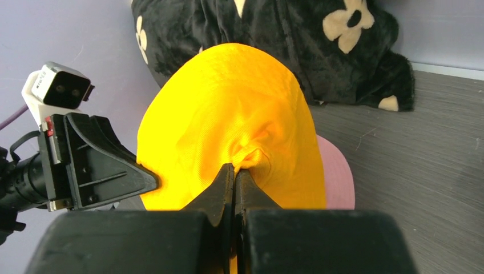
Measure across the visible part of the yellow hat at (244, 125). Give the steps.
Actual size ≈ 15.7 cm
Endpoints: (140, 127), (313, 125)
Size in the image = √((313 − 140)² + (127 − 125)²) = 173 px
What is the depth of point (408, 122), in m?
0.43
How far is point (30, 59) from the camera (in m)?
0.58
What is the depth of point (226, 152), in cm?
16.4
